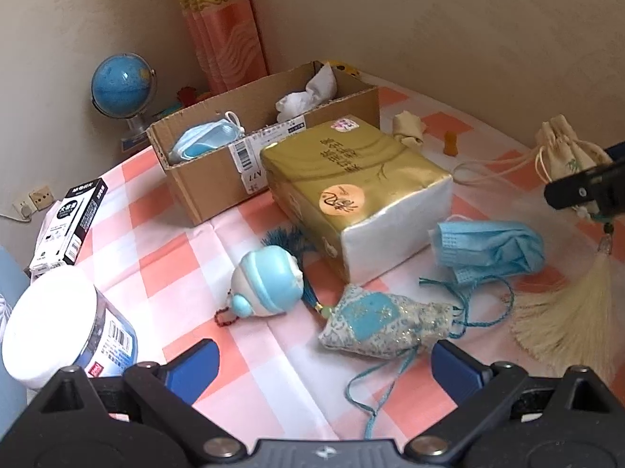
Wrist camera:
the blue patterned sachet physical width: 41 millimetres.
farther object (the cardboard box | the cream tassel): The cardboard box.
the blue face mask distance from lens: 212 millimetres.
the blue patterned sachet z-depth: 201 millimetres.
